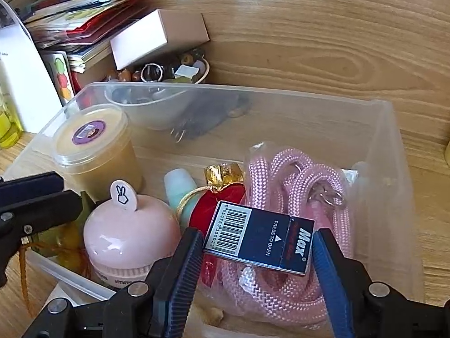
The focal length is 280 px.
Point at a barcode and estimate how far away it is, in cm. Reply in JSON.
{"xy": [226, 237], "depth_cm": 11.8}
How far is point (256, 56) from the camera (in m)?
0.274
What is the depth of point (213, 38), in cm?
27.4
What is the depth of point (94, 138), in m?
0.175
